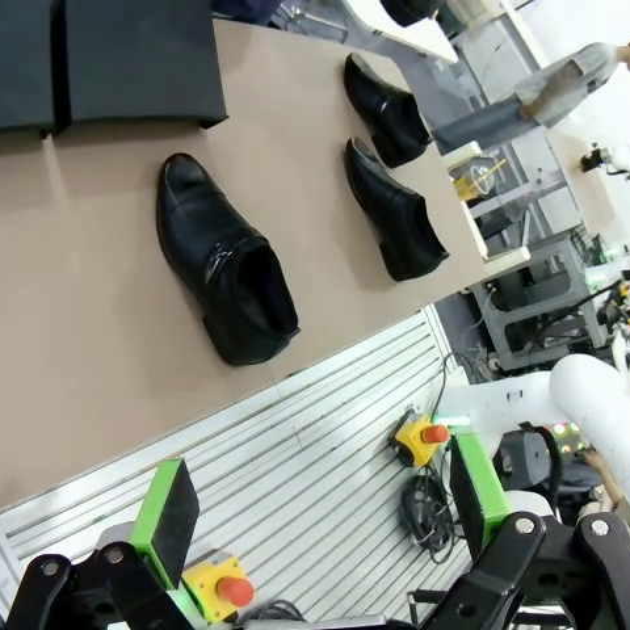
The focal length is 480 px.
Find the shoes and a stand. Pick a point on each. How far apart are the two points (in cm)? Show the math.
Shoes: pixel (226, 263), depth ≈ 49.4 cm
Stand: pixel (135, 59), depth ≈ 46.8 cm
Difference across the image ≈ 26.9 cm
Depth difference = 49.4 - 46.8 = 2.6 cm
Distance = sqrt(difference across the image^2 + depth difference^2) = sqrt(26.9^2 + 2.6^2) = 27.0 cm
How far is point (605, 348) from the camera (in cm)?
231.2
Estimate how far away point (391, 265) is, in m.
0.808
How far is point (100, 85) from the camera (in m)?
0.439
